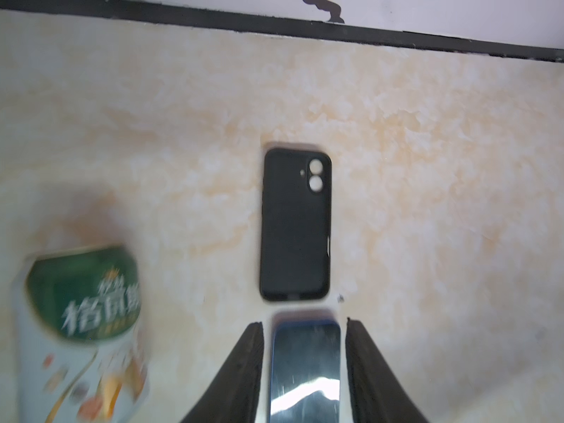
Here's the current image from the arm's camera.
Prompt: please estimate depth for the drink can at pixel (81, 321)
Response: 16.0 cm.

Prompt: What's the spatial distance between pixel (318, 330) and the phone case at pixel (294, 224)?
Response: 10.6 cm.

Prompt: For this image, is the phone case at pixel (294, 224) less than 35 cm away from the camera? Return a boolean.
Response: True

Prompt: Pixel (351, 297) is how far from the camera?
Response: 26.8 cm.

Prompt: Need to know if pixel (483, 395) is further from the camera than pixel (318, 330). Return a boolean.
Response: True

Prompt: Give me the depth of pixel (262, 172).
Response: 25.9 cm.

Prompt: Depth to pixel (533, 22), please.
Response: 35.1 cm.

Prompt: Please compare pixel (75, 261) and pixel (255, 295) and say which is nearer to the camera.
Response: Pixel (75, 261).

